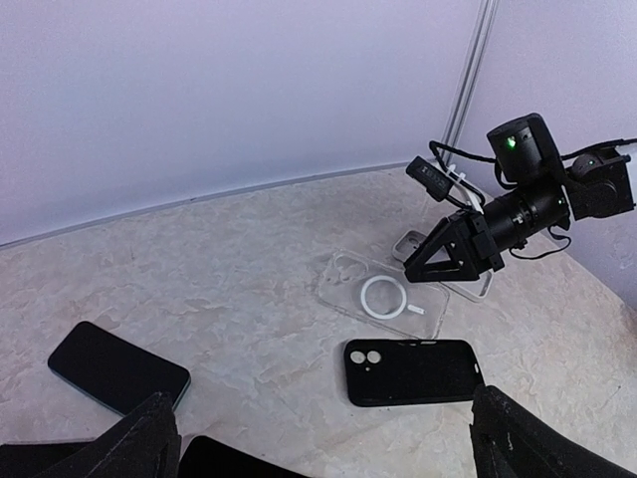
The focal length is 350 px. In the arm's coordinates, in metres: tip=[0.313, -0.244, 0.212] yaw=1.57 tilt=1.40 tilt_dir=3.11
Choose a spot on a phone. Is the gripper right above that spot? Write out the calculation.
Phone: at (109, 368)
Spot straight below the gripper: below the image
Error right in the image ≈ -0.169 m
Error up in the image ≈ 0.106 m
Image right, in the arm's axes = (cos(yaw), sin(yaw)) = (cos(1.57), sin(1.57)) = (0.001, 1.000)
Image up, in the arm's axes = (-sin(yaw), cos(yaw)) = (-1.000, 0.001)
Move = error right × image right + error up × image up = -0.169 × (0.001, 1.000) + 0.106 × (-1.000, 0.001) = (-0.106, -0.169) m
Target = tip + move = (0.313, -0.244) + (-0.106, -0.169) = (0.207, -0.413) m
Length of the move = √((-0.106)² + (-0.169)²) = 0.199 m
Lined up (within 0.02 m)? 0.199 ≥ 0.02, so no
